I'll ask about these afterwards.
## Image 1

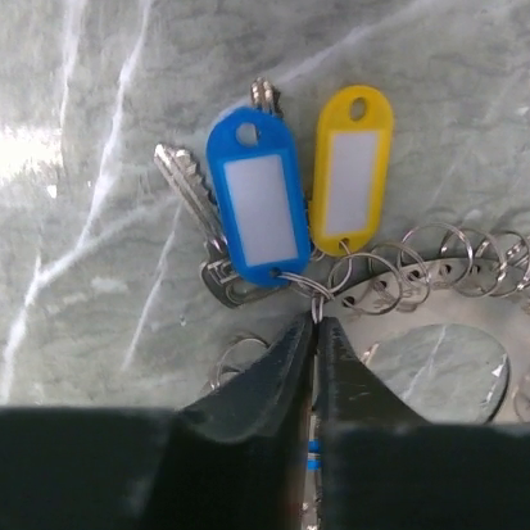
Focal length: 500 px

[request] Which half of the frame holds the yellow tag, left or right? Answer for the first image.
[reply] right
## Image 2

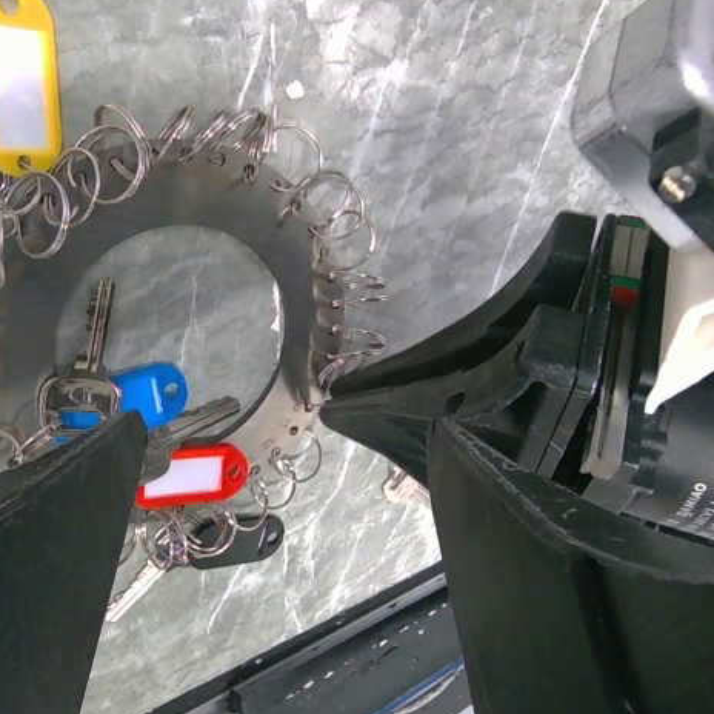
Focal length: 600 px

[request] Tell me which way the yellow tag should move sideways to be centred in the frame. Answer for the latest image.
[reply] right
